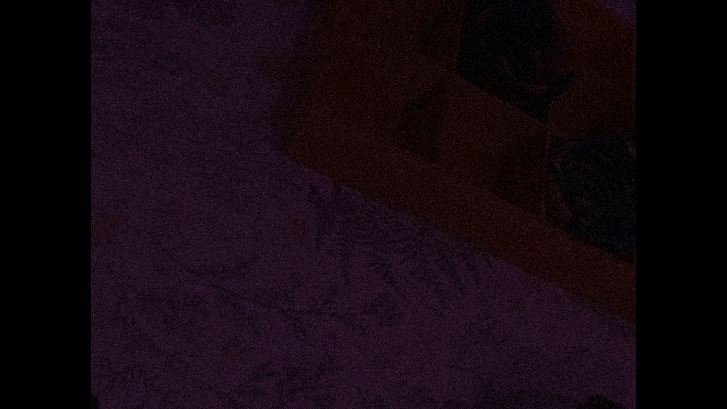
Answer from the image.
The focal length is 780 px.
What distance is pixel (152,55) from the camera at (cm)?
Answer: Maybe 49.2 cm.
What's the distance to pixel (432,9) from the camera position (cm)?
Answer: Close to 59.8 cm.
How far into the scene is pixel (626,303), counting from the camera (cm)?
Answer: 57.3 cm from the camera.
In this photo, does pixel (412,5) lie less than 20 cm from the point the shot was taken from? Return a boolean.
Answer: False
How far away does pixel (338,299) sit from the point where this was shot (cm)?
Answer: Looks like 47.2 cm.
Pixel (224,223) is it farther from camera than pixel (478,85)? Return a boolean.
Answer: False
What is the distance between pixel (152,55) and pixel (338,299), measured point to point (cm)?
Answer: Close to 18.8 cm.
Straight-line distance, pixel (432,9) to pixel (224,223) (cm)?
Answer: 24.6 cm or so.
